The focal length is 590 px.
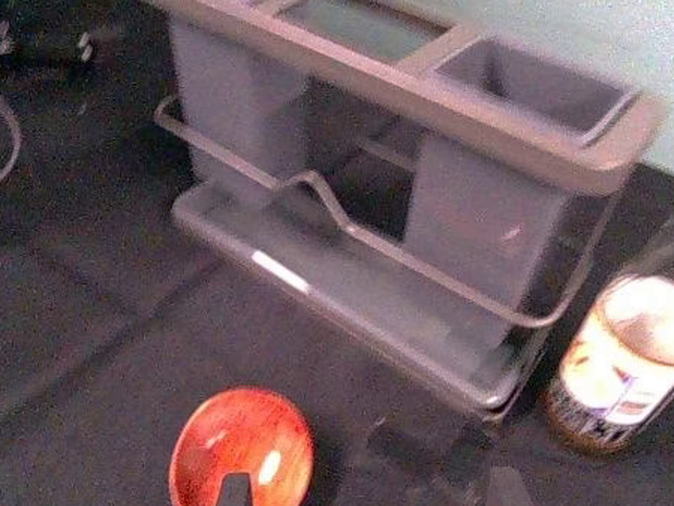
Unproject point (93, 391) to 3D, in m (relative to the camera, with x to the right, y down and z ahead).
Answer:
(-0.126, 0.072, 0.301)

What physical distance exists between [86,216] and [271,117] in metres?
0.167

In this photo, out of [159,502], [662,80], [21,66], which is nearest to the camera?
[159,502]

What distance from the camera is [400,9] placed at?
0.259 metres

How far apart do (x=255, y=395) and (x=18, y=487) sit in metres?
0.117

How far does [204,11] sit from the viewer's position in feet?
0.859

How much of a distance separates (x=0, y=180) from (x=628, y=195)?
45.3cm

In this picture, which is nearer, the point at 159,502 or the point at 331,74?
the point at 331,74

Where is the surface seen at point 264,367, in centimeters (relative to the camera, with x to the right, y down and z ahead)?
(-3.9, 6.2, 31.6)

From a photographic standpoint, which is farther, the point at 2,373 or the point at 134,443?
the point at 2,373

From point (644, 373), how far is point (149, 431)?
8.91 inches

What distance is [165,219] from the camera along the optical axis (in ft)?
1.293

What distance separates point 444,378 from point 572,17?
23.70 inches

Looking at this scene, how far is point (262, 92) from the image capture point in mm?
287

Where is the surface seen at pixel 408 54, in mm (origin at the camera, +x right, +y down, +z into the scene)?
(28, -77, 231)

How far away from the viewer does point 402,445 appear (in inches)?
11.32

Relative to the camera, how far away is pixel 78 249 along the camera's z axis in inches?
14.59

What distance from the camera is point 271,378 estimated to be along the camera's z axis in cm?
31.2

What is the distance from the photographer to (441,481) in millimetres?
276

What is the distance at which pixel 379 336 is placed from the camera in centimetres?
32.2

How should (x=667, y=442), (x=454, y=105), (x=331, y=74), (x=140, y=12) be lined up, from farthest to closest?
1. (x=140, y=12)
2. (x=667, y=442)
3. (x=331, y=74)
4. (x=454, y=105)

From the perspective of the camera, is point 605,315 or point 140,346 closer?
point 605,315

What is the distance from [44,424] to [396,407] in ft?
0.579
